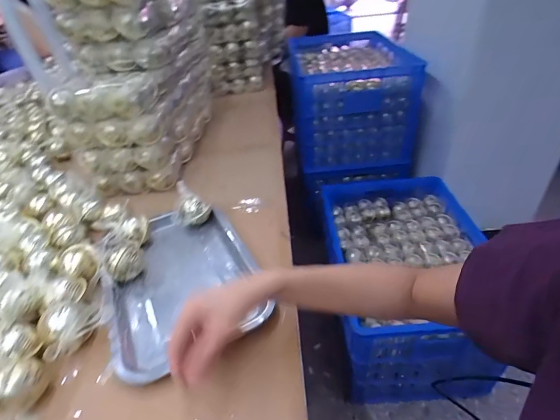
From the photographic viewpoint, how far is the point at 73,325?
412 mm

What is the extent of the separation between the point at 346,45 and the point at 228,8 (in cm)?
103.8

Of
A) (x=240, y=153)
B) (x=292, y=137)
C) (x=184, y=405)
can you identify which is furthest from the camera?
(x=292, y=137)

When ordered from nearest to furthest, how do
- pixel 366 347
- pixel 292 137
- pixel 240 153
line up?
pixel 240 153
pixel 366 347
pixel 292 137

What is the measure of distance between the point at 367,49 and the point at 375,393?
1.604 meters

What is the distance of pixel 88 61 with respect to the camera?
0.671 meters

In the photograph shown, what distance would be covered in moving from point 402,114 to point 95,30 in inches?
45.77

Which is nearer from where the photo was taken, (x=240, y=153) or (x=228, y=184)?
(x=228, y=184)

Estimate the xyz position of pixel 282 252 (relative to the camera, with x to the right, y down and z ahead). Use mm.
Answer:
(4, 69, 543)

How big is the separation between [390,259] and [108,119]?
910 mm

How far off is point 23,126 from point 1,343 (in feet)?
2.816

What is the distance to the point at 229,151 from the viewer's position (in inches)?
33.10

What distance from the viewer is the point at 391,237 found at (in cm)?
119.7

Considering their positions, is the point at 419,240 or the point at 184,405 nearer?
the point at 184,405

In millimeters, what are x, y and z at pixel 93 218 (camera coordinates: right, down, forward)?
(-342, 15, 617)

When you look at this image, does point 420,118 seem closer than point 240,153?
No

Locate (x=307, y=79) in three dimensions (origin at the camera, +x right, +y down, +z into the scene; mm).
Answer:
(103, -486, 1252)

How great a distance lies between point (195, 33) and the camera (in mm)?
1053

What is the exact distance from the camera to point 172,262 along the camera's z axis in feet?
1.813

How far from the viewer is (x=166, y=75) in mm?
726

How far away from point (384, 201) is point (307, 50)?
98.3 centimetres

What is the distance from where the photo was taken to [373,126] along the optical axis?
141.0 centimetres

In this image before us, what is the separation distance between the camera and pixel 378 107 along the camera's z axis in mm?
1359
